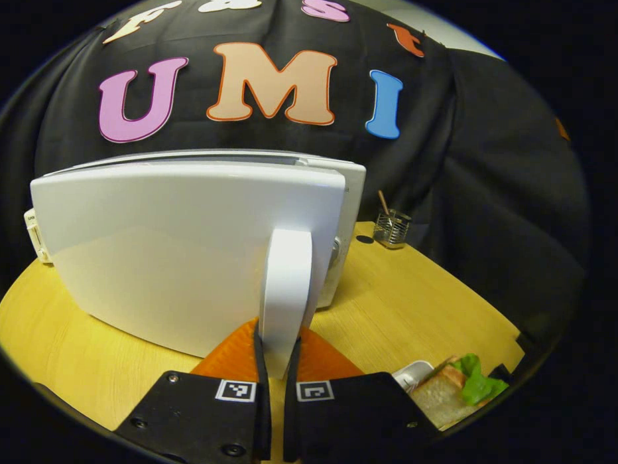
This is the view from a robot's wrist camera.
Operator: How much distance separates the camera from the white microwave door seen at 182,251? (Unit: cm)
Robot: 10.5 cm
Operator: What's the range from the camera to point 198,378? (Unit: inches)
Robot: 2.2 in
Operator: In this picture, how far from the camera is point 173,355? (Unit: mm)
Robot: 182 mm
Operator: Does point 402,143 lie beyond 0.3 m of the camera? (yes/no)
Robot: yes
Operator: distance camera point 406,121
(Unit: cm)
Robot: 60.1 cm
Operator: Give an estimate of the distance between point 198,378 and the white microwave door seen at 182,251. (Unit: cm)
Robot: 7.9 cm
